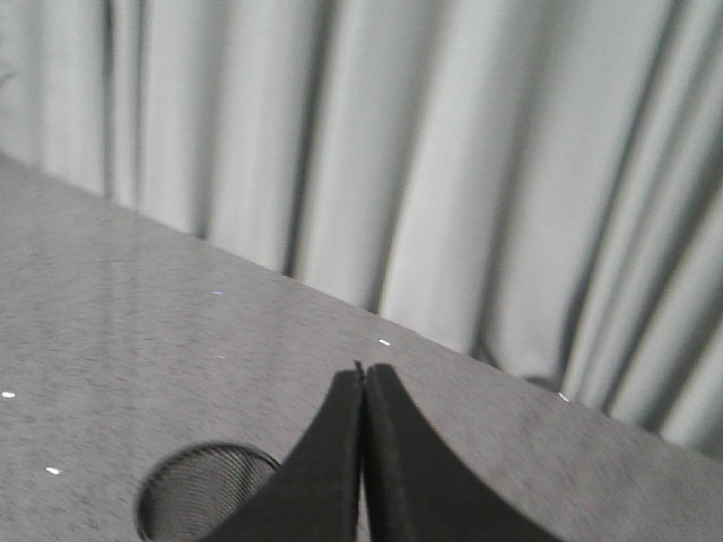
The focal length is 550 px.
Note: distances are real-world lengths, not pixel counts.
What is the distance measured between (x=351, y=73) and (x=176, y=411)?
1.340 feet

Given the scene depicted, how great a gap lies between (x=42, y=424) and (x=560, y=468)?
1.571ft

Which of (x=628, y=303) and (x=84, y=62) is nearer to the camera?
(x=628, y=303)

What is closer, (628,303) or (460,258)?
(628,303)

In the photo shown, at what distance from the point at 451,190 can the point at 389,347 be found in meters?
0.206

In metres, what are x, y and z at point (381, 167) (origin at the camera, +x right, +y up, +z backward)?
(0.019, 0.114, -0.688)

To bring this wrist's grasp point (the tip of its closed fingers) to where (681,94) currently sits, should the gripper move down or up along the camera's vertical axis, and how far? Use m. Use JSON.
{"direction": "up", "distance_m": 0.187}

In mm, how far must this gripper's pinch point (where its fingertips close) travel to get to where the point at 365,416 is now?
26

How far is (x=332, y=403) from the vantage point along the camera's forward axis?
9.5cm

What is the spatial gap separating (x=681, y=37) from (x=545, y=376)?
405mm

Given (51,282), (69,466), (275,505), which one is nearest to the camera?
(275,505)

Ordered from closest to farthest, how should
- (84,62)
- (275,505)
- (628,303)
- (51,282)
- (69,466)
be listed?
1. (275,505)
2. (69,466)
3. (628,303)
4. (51,282)
5. (84,62)

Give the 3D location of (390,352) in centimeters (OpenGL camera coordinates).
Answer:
(3.0, -11.4, -67.2)

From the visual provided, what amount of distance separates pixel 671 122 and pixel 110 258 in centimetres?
67.3

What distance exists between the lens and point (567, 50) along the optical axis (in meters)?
0.582

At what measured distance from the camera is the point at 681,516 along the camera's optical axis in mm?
526

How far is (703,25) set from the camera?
0.497 metres

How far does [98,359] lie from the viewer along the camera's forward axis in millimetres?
556

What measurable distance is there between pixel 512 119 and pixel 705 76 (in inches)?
7.10

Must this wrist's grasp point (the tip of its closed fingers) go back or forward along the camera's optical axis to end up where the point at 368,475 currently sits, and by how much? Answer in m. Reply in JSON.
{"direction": "back", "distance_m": 0.025}

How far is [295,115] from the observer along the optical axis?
70.7 centimetres

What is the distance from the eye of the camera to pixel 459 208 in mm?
636

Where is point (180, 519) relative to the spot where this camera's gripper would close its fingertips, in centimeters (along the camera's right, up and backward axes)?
(-11.8, -13.4, -23.6)

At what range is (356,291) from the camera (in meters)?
0.758

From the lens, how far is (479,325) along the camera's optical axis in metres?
0.719

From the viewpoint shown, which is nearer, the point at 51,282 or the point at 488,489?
the point at 488,489

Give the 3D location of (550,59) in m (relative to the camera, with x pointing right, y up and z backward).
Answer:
(0.197, 0.213, -0.594)
